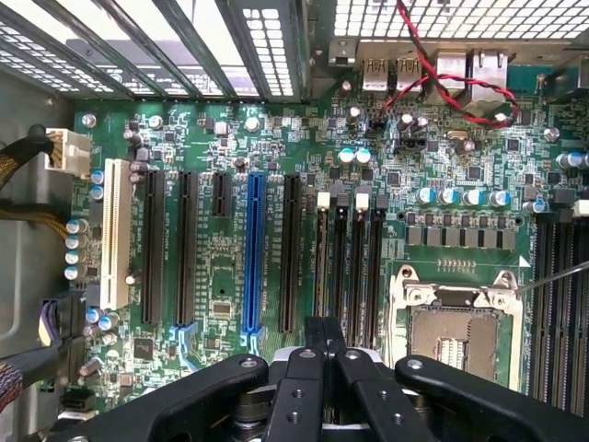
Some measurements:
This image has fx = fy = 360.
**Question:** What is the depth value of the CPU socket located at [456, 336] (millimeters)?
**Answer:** 207 mm

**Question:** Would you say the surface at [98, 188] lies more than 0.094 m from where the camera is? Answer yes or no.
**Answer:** yes

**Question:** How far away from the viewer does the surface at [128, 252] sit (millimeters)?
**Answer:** 216 mm

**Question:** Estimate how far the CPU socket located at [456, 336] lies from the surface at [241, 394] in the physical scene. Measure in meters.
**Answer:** 0.154 m

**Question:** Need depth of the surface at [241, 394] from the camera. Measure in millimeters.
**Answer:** 97 mm

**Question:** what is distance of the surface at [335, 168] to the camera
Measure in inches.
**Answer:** 8.3 in

